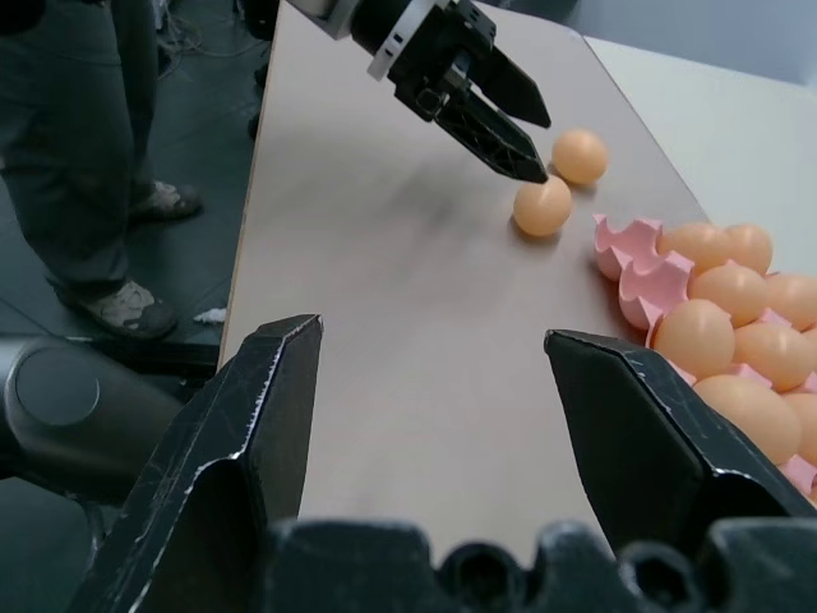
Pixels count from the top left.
Question: Would you say the egg at (580, 152) is wider than 7 cm? Answer in JSON.
Answer: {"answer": false}

Question: Say the depth of the egg at (580, 152). I need it in centimetres. Answer in JSON.
Answer: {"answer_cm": 39.6}

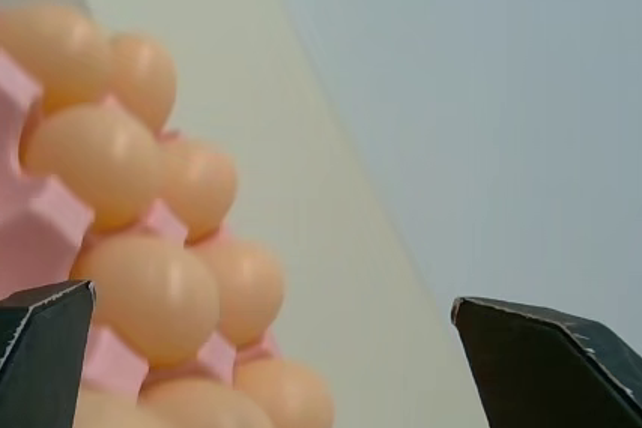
Question: Say the depth of the egg at (158, 296). I need it in centimetres. Answer in JSON.
Answer: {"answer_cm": 15.7}

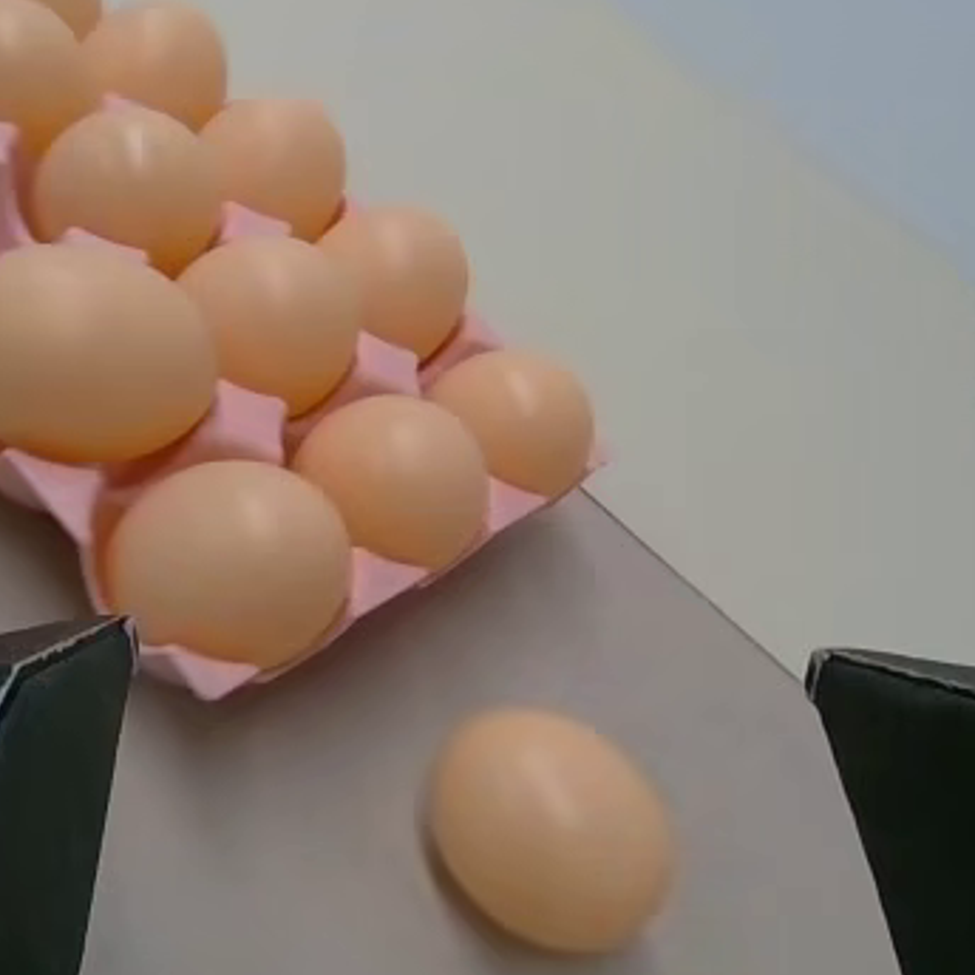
Question: Say the depth of the egg at (548, 826). I need it in centimetres. Answer in JSON.
Answer: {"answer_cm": 19.3}

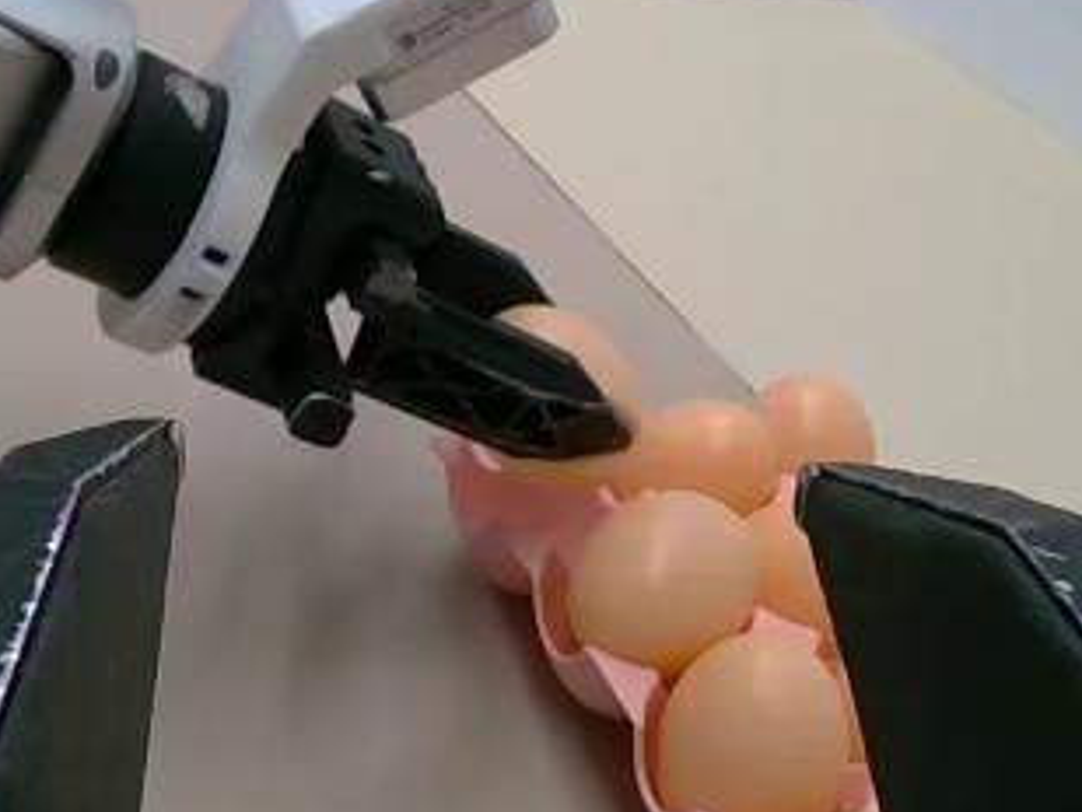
Question: Say the depth of the egg at (663, 589). I need it in centimetres. Answer in JSON.
Answer: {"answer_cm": 29.9}

